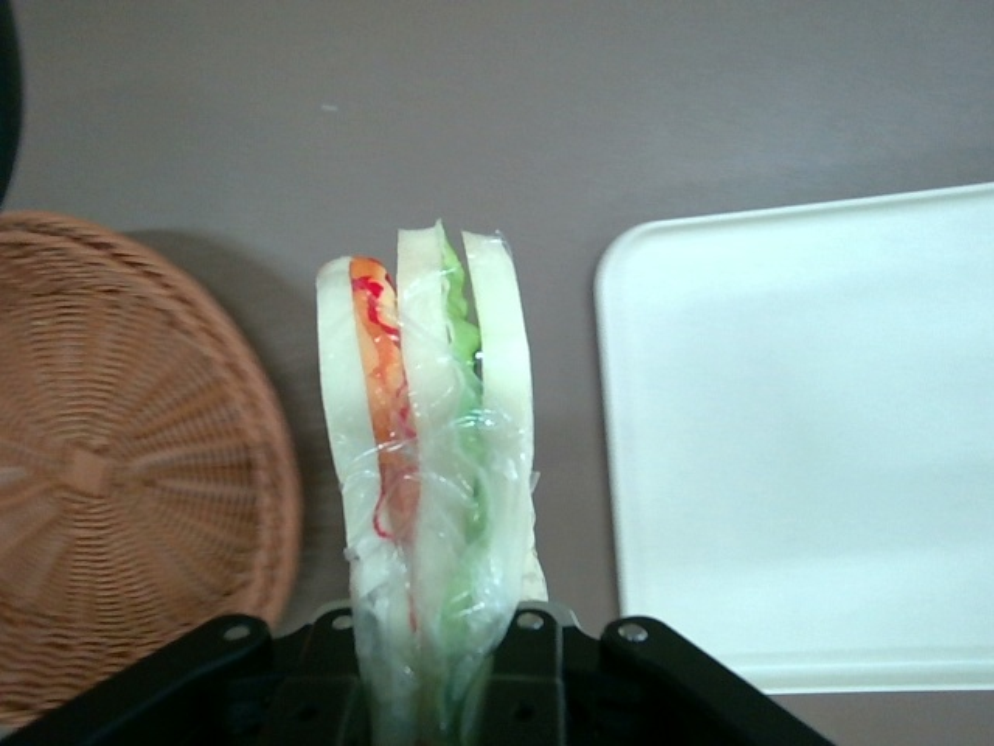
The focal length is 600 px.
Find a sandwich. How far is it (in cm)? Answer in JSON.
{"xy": [430, 468], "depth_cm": 12.7}
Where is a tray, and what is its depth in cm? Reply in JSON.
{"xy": [808, 437], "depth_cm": 32.3}
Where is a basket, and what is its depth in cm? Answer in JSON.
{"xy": [126, 468], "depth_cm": 35.5}
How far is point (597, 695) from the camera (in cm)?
10.5
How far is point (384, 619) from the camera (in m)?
0.113
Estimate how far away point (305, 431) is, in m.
0.354
